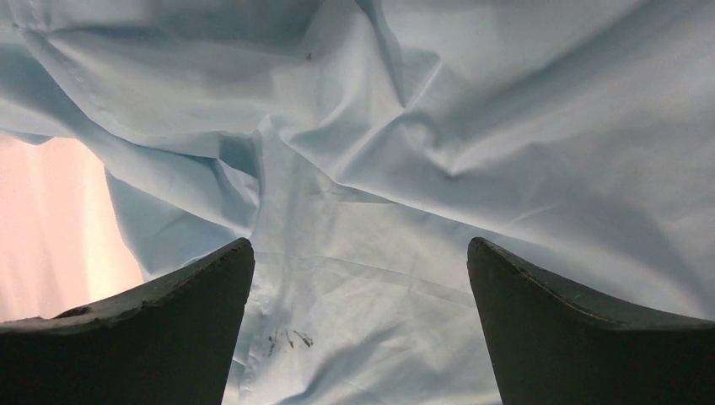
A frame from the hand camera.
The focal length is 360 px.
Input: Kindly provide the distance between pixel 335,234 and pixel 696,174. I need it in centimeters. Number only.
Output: 24.8
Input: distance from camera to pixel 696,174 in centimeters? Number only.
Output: 22.0
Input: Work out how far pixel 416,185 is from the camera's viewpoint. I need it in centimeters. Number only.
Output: 26.0
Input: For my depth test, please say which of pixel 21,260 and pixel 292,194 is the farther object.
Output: pixel 21,260
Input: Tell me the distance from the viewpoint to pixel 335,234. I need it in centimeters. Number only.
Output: 30.8
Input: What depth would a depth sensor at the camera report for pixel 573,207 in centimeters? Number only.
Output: 24.0
